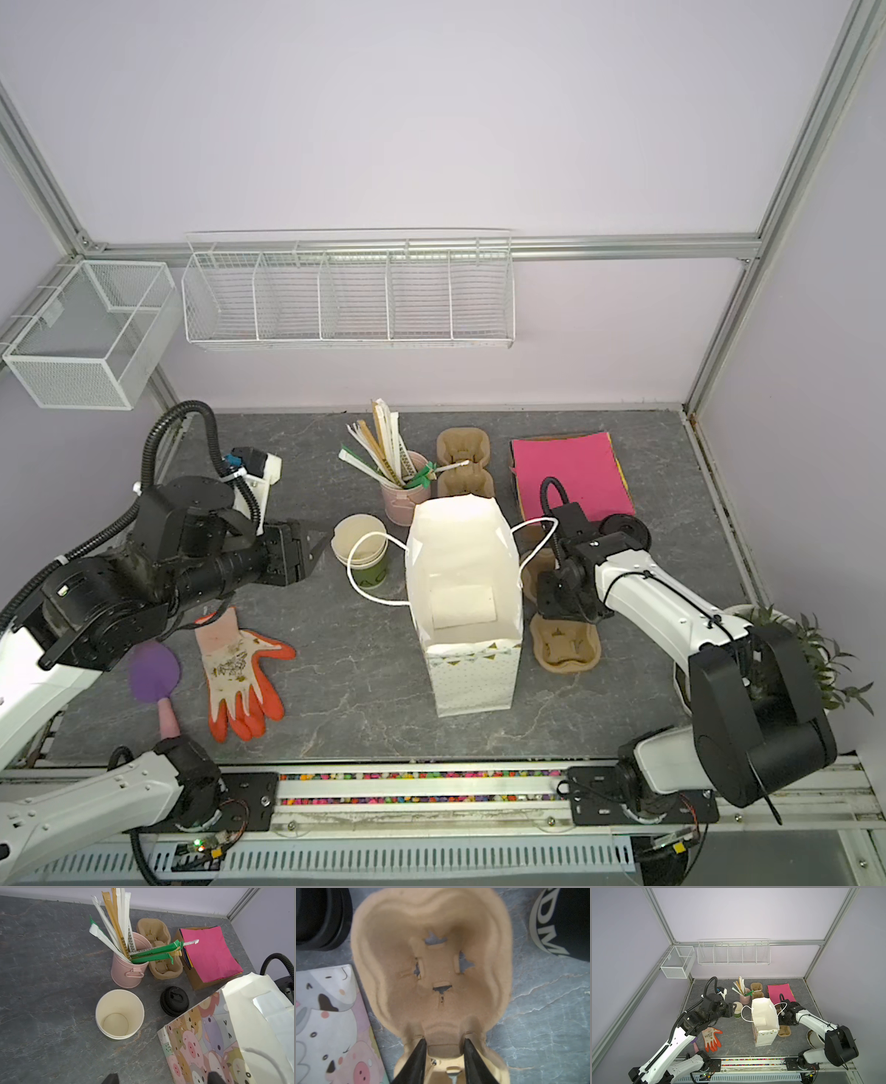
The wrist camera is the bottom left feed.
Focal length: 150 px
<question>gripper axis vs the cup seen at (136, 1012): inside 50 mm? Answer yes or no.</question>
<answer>No</answer>
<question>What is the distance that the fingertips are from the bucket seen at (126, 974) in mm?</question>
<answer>About 309 mm</answer>
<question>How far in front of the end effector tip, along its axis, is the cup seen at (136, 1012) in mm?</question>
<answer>About 219 mm</answer>
